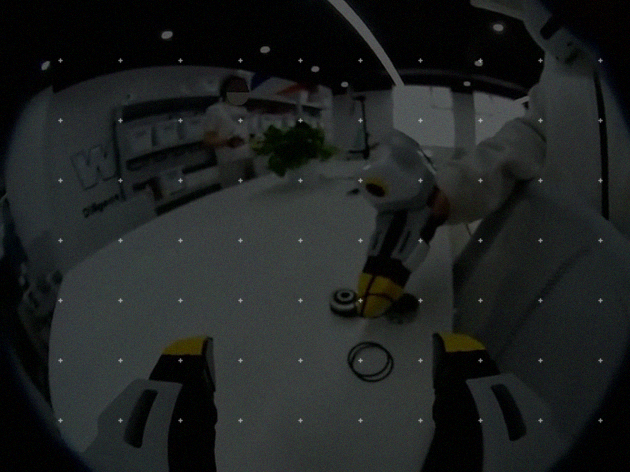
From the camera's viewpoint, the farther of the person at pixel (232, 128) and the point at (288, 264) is the person at pixel (232, 128).
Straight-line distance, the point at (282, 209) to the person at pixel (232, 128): 45.4 in.
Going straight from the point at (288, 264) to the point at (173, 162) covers 103.2 in.
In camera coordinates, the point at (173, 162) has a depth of 78.8 in.
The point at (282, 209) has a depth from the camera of 26.1 in.
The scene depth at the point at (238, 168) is 59.3 in.
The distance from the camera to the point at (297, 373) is 7.1 in.
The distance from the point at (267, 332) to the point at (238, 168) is 61.6 in.
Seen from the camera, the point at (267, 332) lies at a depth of 9.1 in.
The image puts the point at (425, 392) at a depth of 5.5 in.
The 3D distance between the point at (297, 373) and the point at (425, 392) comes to 5.1 in.
